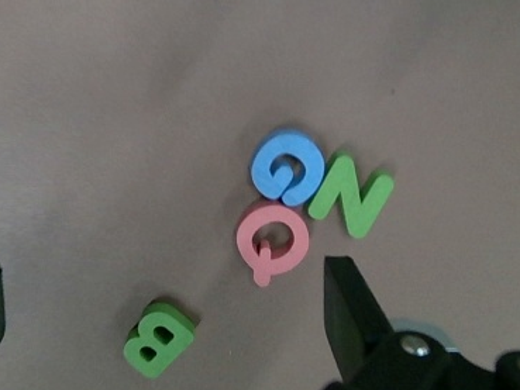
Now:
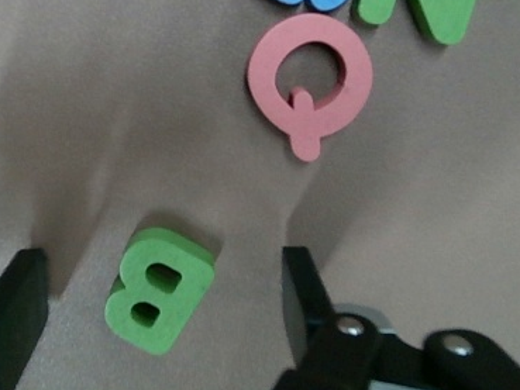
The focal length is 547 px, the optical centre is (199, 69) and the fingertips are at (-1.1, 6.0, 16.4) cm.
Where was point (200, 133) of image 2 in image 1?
[202, 256]
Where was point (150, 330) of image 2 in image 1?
[148, 363]
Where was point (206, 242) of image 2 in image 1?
[192, 318]
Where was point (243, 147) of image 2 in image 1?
[225, 270]
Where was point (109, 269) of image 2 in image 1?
[130, 322]
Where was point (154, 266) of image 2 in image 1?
[159, 327]
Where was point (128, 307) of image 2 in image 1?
[139, 348]
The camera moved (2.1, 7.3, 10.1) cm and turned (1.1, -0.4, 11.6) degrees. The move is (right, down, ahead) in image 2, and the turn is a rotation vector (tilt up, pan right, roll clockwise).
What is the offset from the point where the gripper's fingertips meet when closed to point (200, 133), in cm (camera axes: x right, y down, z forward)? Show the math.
Match in image 1: (202, 256)
Lens distortion: small
Without the rotation = (202, 256) rotated by (-1.1, 0.4, -11.6) degrees = (245, 263)
Disparity in y = 263 - 133 = 130 px
Pixels from centre = 263 - 69 = 194 px
Depth = (focal length * move down - pixels from centre * move ahead) / disparity = (547 * 7.3 - 194 * 10.1) / 130 = (3993.1 - 1959.4) / 130 = 2033.7 / 130 = 15.6 cm
Right of the camera = (x - centre x) * depth / focal length = (200 - 199) * 15.6 / 547 = 0.0 cm
Down from the camera = (y - centre y) * depth / focal length = (133 - 69) * 15.6 / 547 = 1.8 cm
From the fingertips = (right, down, depth) - fingertips = (0.0, 1.8, 15.6) - (-1.1, 6.0, 16.4) = (1.1, -4.2, -0.8) cm
Between the fingers? no
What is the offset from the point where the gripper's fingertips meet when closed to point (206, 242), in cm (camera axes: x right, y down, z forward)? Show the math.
Match in image 1: (192, 318)
Lens distortion: small
Without the rotation = (192, 318) rotated by (-1.1, 0.4, -11.6) degrees = (247, 327)
Disparity in y = 327 - 242 = 85 px
Pixels from centre = 327 - 69 = 258 px
Depth = (focal length * move down - pixels from centre * move ahead) / disparity = (547 * 7.3 - 258 * 10.1) / 85 = (3993.1 - 2605.8) / 85 = 1387.3 / 85 = 16.3 cm
Right of the camera = (x - centre x) * depth / focal length = (206 - 199) * 16.3 / 547 = 0.2 cm
Down from the camera = (y - centre y) * depth / focal length = (242 - 69) * 16.3 / 547 = 5.2 cm
From the fingertips = (right, down, depth) - fingertips = (0.2, 5.2, 16.3) - (-1.1, 6.0, 16.4) = (1.3, -0.8, -0.1) cm
Between the fingers? yes
